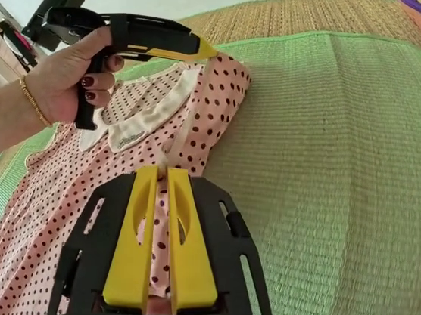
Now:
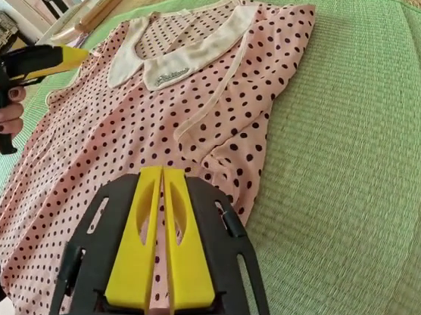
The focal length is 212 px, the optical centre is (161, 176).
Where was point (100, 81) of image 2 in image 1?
[72, 145]
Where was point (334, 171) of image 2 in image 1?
[262, 203]
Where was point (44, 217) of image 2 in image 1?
[25, 269]
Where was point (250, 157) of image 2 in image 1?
hidden
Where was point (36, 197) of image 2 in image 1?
[18, 251]
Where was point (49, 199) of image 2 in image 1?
[30, 252]
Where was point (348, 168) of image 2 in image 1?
[275, 198]
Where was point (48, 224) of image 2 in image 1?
[30, 275]
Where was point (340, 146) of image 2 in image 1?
[266, 180]
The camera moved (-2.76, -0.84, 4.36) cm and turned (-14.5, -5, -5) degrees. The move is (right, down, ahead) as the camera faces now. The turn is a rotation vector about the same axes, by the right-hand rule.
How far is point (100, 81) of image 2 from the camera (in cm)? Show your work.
Match in image 1: (72, 145)
Lens distortion: too large to triangulate
Depth ≈ 41.4 cm
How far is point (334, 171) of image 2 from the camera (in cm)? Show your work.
Match in image 1: (262, 203)
Lens distortion: too large to triangulate
Depth ≈ 13.8 cm
